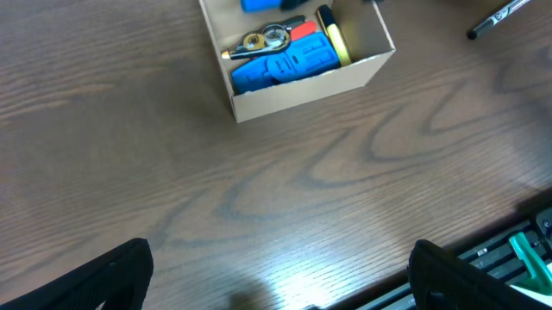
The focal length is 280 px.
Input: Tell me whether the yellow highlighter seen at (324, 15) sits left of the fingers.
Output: no
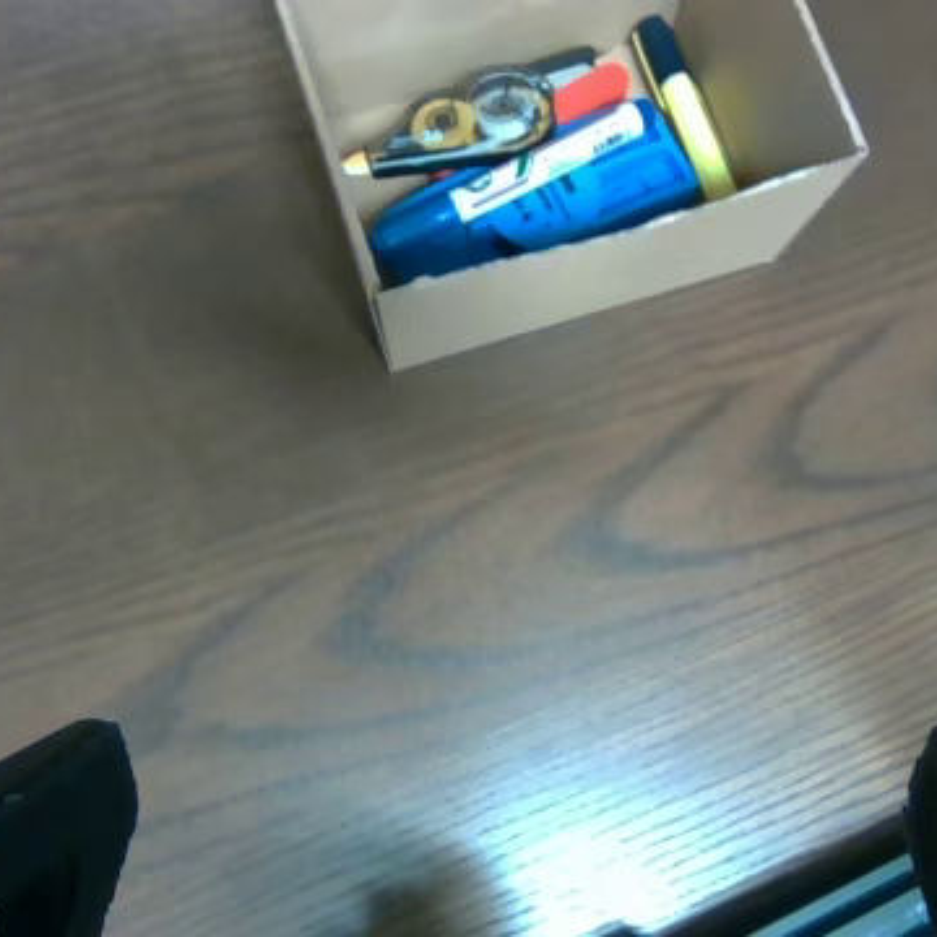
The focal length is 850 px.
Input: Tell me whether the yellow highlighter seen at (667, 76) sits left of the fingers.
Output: no
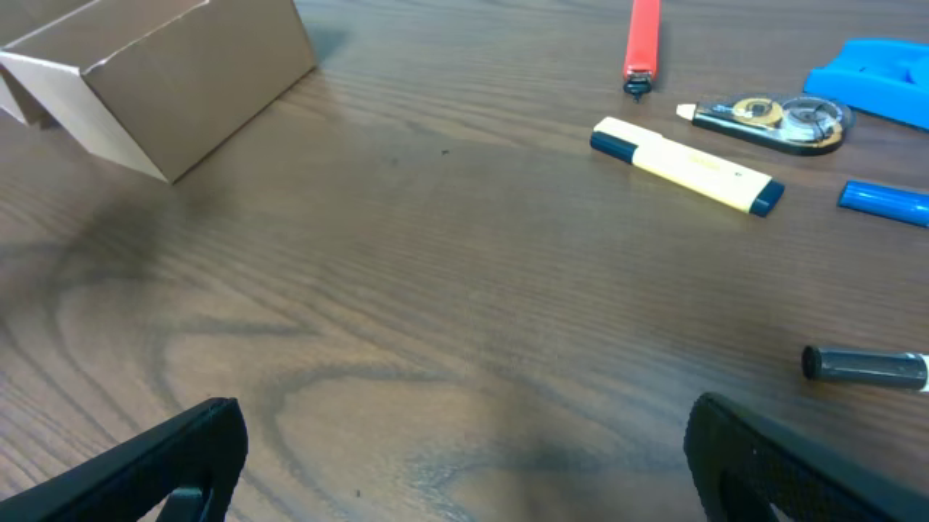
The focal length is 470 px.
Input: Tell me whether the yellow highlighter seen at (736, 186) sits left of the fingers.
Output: no
